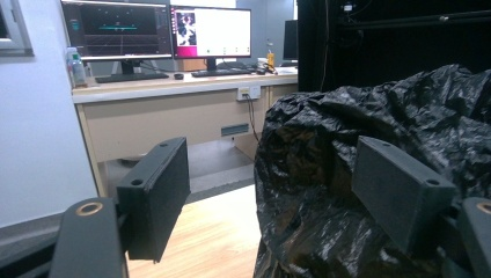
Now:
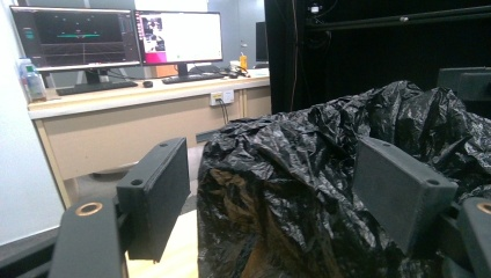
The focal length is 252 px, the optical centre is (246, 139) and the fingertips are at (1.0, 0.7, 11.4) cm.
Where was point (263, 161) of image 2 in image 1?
[331, 117]
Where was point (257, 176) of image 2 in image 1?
[327, 129]
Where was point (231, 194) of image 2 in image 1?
[296, 148]
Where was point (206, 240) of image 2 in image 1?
[264, 195]
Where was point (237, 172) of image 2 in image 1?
[308, 126]
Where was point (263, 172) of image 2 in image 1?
[333, 125]
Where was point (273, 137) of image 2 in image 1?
[341, 98]
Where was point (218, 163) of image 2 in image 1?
[283, 124]
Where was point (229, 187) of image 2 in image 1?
[295, 142]
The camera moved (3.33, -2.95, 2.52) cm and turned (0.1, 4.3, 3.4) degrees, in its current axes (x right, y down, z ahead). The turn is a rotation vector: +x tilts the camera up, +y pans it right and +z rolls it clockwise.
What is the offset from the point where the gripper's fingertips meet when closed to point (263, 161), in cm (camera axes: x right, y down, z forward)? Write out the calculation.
Same point in image 1: (331, 117)
Lens distortion: small
With the camera's turn undone = (331, 117) rotated by (-0.1, -4.3, -3.4) degrees = (309, 114)
Disparity in y = 114 - 161 = -47 px
Pixels from centre = 114 - 139 = -25 px
Depth = (focal length × move down - pixels from centre × move ahead) / disparity = (252 × (-2.95) - (-25) × 2.52) / (-47) = (-743.4 - (-63)) / (-47) = -680.4 / (-47) = 14.5 cm
Right of the camera = (x - centre x) × depth / focal length = (263 - 246) × 14.5 / 252 = 1.0 cm
Down from the camera = (y - centre y) × depth / focal length = (161 - 139) × 14.5 / 252 = 1.3 cm
From the fingertips = (right, down, depth) - fingertips = (1.0, 1.3, 14.5) - (1.0, 0.7, 11.4) = (0.0, 0.6, 3.1) cm
Would the fingertips close on that exact spot? no
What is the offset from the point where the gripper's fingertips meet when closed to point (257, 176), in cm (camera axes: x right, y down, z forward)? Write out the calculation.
Same point in image 1: (327, 129)
Lens distortion: small
With the camera's turn undone = (327, 129) rotated by (-0.1, -4.3, -3.4) degrees = (306, 126)
Disparity in y = 126 - 176 = -50 px
Pixels from centre = 126 - 139 = -13 px
Depth = (focal length × move down - pixels from centre × move ahead) / disparity = (252 × (-2.95) - (-13) × 2.52) / (-50) = (-743.4 - (-32.76)) / (-50) = -710.64 / (-50) = 14.2 cm
Right of the camera = (x - centre x) × depth / focal length = (257 - 246) × 14.2 / 252 = 0.6 cm
Down from the camera = (y - centre y) × depth / focal length = (176 - 139) × 14.2 / 252 = 2.1 cm
From the fingertips = (right, down, depth) - fingertips = (0.6, 2.1, 14.2) - (1.0, 0.7, 11.4) = (-0.4, 1.4, 2.8) cm
Would the fingertips close on that exact spot? no
